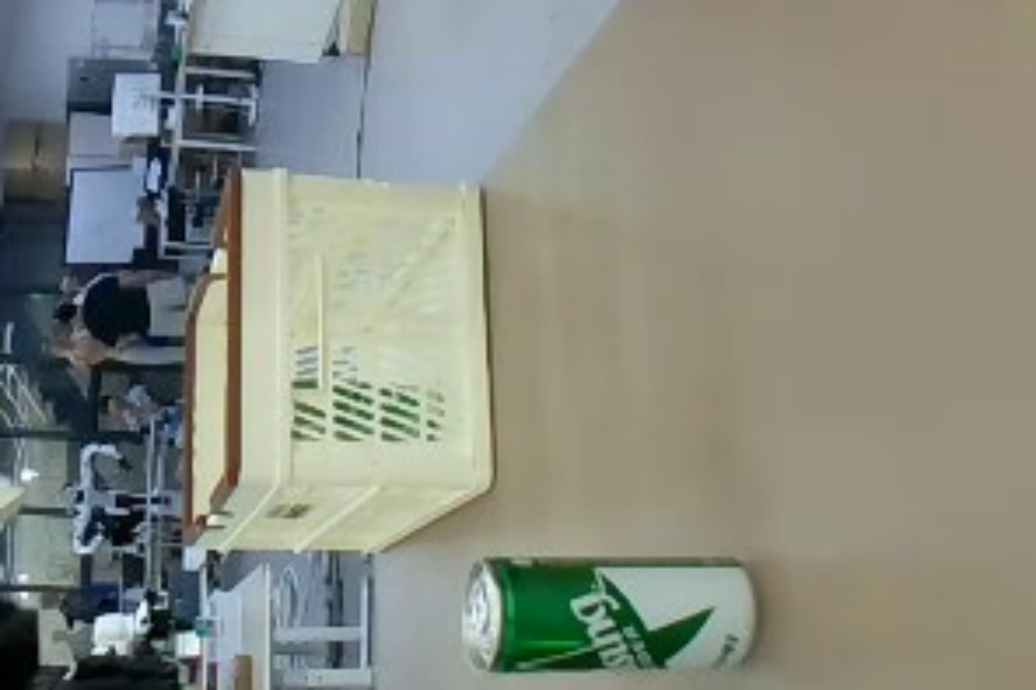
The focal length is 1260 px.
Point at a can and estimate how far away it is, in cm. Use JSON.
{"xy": [537, 614], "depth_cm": 55.7}
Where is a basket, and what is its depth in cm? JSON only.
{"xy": [337, 327], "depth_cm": 95.1}
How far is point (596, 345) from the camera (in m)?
0.777
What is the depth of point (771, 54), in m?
0.569
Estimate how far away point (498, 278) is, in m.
0.969
